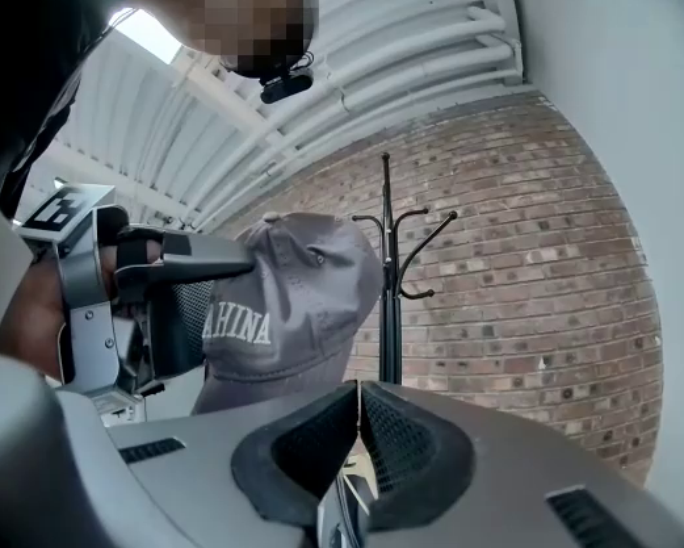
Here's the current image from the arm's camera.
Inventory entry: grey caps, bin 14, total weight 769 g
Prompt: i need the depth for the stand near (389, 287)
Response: 49.8cm or so.

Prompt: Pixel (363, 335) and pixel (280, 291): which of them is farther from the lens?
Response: The farther one is pixel (363, 335).

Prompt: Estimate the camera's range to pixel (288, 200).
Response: I'd say 147.8cm.

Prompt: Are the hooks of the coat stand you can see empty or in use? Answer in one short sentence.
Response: The visible hooks of the coat stand are empty.

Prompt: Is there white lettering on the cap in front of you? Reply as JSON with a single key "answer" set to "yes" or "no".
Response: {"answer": "yes"}

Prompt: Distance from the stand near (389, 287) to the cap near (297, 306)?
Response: About 38.4cm, straight-line.

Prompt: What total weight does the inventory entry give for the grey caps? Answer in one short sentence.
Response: The entry gives a total weight of 769 g.

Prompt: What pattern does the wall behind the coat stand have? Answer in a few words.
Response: Reddish-brown brickwork

